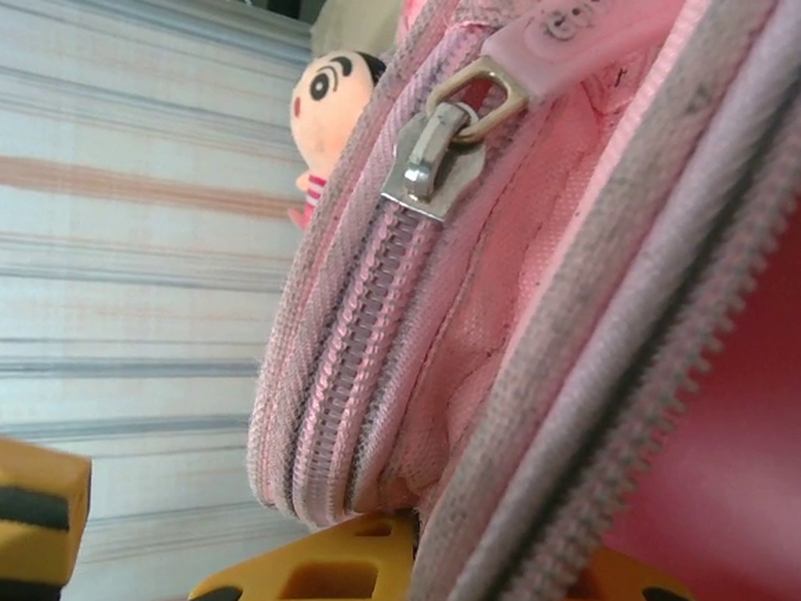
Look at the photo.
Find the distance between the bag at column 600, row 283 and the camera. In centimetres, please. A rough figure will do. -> Roughly 5 cm.
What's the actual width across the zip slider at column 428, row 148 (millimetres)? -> Roughly 11 mm.
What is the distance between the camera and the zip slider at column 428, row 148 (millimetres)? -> Roughly 64 mm.
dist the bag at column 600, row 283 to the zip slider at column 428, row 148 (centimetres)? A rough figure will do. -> Roughly 3 cm.
